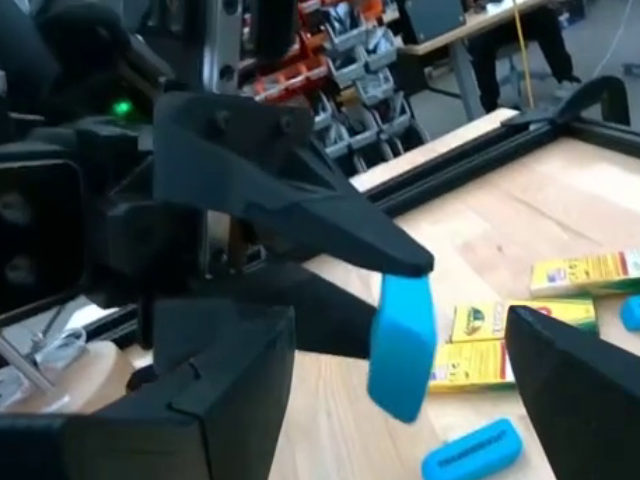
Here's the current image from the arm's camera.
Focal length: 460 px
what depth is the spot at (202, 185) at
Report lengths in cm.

12.6 centimeters

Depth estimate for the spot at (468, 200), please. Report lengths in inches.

19.6 inches

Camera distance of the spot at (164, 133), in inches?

4.8 inches

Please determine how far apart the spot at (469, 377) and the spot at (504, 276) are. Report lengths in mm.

115 millimeters

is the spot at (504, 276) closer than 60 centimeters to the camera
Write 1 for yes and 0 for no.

1

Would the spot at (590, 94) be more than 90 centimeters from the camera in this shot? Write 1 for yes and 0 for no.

0

